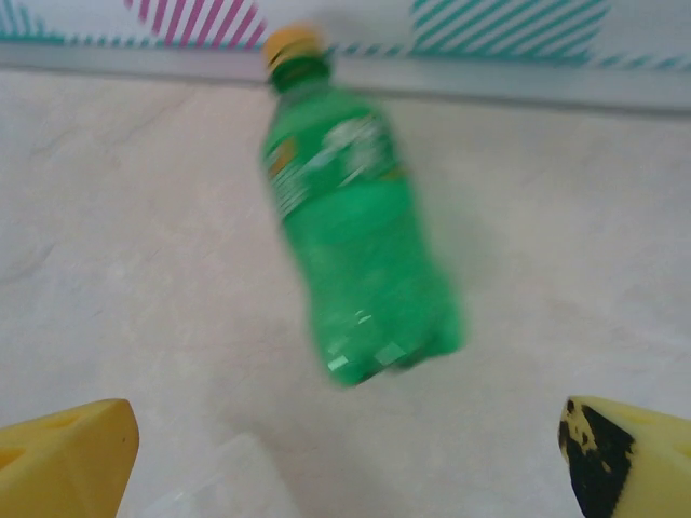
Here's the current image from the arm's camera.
Need depth of the surface at (640, 117) from the camera.
(A) 7.6 inches
(B) 1.9 inches
(C) 3.8 inches
Answer:
A
Work out how far the surface at (227, 389) is from the camera's viewpoint.
(A) 14.8 inches
(B) 43.1 inches
(C) 25.2 inches
(D) 8.6 inches
Answer:
D
I'm trying to figure out if the surface at (618, 322) or the surface at (297, 338) is closer to the camera. Which?
(A) the surface at (297, 338)
(B) the surface at (618, 322)
Answer:
B
Camera-to-surface at (129, 225) range?
(A) 9.9 inches
(B) 5.1 inches
Answer:
A
Looking at this photo, what's the depth of the surface at (490, 57)?
(A) 8.9 inches
(B) 4.8 inches
Answer:
A
How far back from the lens is the surface at (446, 277)?
(A) 4.5 inches
(B) 7.9 inches
Answer:
B
